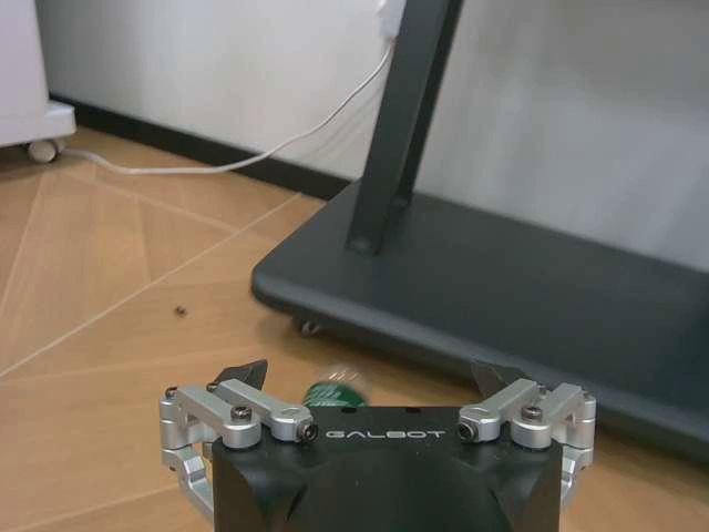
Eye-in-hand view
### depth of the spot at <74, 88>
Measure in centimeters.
99.4 cm

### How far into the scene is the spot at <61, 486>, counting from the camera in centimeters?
30.6 cm

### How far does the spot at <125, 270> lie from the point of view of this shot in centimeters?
55.0 cm

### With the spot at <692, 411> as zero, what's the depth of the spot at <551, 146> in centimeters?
34.0 cm

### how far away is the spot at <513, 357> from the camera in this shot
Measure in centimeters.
39.9 cm

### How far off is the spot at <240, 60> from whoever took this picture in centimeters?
83.4 cm

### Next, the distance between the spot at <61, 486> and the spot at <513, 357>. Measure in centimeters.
37.7 cm

